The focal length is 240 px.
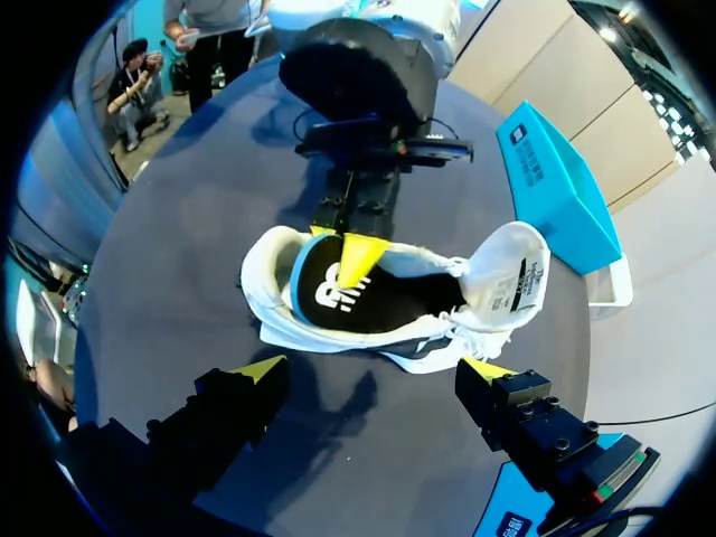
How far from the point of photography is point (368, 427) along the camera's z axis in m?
0.207

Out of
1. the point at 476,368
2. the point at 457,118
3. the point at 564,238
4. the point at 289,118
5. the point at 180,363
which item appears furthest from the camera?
the point at 457,118

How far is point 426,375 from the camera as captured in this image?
0.244m

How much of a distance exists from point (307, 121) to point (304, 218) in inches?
7.50

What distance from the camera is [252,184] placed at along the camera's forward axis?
0.817 ft

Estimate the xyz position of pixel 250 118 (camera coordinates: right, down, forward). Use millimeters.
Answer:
(-201, -254, 280)

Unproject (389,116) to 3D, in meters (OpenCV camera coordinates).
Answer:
(0.010, -0.097, 0.121)

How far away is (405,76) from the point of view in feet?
0.300

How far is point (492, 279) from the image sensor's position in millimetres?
155

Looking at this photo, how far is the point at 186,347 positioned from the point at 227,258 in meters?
0.105

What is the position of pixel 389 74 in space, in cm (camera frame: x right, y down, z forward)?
(0.8, -9.6, 8.3)

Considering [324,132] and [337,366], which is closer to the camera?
[324,132]

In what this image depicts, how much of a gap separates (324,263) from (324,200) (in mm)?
48

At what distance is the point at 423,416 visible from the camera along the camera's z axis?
0.227 m

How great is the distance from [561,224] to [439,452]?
0.417 metres

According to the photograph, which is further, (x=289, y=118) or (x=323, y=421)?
(x=289, y=118)

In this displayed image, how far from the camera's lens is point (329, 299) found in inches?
6.05

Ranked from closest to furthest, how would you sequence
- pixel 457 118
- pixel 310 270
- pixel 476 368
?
pixel 476 368 → pixel 310 270 → pixel 457 118

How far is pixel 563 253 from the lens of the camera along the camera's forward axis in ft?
1.290

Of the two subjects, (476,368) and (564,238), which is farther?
(564,238)

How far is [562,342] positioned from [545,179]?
0.316 metres

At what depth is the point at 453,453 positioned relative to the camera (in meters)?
0.220

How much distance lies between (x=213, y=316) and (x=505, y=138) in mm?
691
